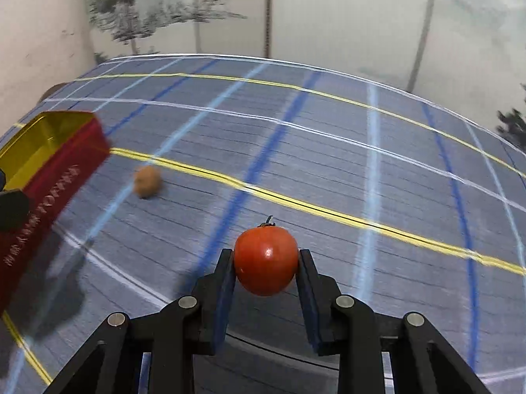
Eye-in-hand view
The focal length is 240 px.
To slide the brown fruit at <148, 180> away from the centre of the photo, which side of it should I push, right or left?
right
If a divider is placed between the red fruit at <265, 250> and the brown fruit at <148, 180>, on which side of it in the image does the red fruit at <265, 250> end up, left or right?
right
